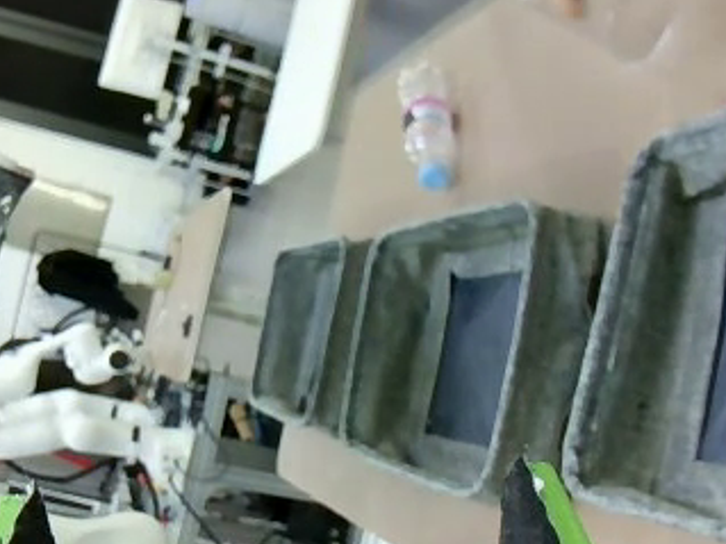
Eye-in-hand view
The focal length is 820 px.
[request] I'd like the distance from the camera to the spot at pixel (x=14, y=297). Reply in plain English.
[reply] Along the camera's viewing axis, the spot at pixel (x=14, y=297) is 5.37 m out.
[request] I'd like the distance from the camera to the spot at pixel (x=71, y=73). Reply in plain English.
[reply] Along the camera's viewing axis, the spot at pixel (x=71, y=73) is 5.50 m out.
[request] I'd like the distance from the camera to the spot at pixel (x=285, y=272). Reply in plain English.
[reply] Along the camera's viewing axis, the spot at pixel (x=285, y=272) is 1.17 m out.
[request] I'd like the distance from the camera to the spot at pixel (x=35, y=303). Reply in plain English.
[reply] Along the camera's viewing axis, the spot at pixel (x=35, y=303) is 5.44 m out.
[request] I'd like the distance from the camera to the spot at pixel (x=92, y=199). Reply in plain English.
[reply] Along the camera's viewing axis, the spot at pixel (x=92, y=199) is 5.61 m out.
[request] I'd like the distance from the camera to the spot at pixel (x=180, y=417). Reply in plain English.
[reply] Along the camera's viewing axis, the spot at pixel (x=180, y=417) is 2.62 m out.
